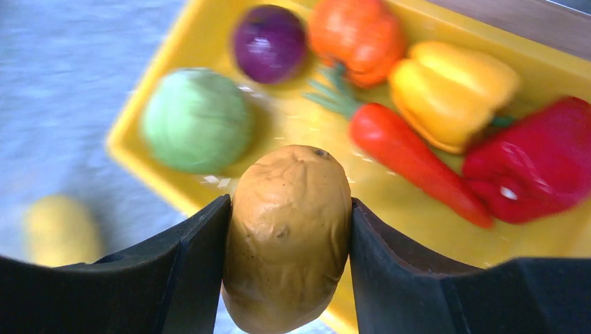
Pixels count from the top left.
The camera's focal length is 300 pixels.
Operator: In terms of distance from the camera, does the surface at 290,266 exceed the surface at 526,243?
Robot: No
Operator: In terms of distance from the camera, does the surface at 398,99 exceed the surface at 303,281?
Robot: Yes
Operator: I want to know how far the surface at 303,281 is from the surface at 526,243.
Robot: roughly 8.4 inches
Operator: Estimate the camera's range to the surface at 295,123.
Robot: About 12.1 inches from the camera.
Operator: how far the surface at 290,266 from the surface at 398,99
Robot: Close to 7.2 inches.
